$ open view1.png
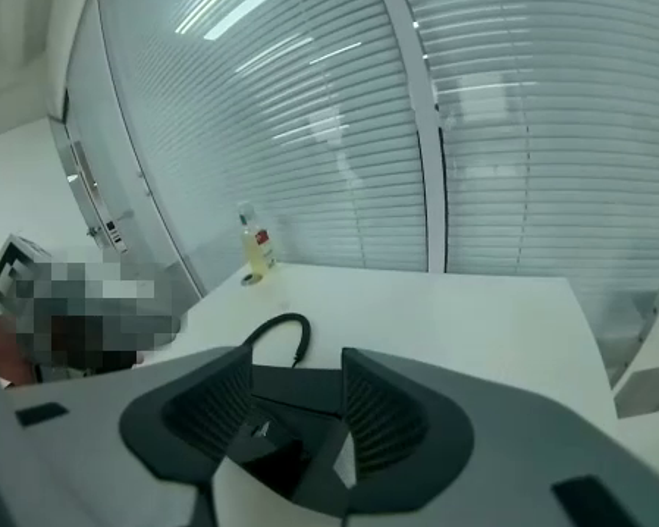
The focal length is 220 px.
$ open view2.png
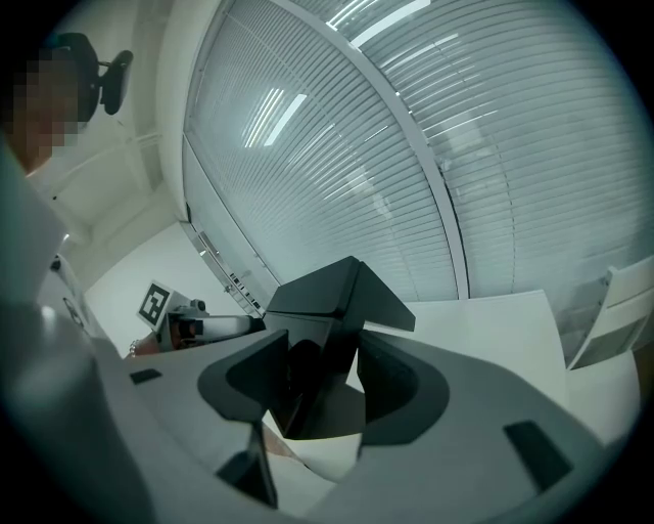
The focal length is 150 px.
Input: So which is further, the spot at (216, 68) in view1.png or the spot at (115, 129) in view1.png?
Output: The spot at (115, 129) in view1.png.
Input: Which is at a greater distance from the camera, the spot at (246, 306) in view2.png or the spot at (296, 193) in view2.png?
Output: The spot at (246, 306) in view2.png.
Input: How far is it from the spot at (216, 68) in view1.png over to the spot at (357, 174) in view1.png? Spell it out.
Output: Forty-six centimetres.
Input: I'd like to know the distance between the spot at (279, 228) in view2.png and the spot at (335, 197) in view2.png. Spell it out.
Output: Thirty-nine centimetres.
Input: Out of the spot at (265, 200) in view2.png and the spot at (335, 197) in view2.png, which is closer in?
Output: The spot at (335, 197) in view2.png.
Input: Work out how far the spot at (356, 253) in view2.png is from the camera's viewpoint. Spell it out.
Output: Sixty centimetres.
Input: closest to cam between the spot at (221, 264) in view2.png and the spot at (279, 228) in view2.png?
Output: The spot at (279, 228) in view2.png.
